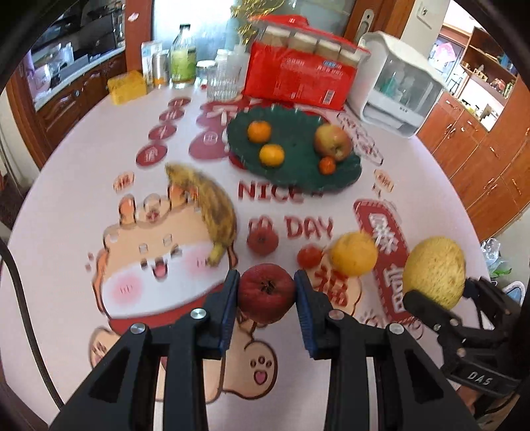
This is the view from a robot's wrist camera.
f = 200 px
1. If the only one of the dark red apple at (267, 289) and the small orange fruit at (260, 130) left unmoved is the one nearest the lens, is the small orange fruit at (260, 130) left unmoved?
No.
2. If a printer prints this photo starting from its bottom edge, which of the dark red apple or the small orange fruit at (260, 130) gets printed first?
The dark red apple.
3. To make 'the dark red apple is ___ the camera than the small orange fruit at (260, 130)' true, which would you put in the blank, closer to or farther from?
Closer to.
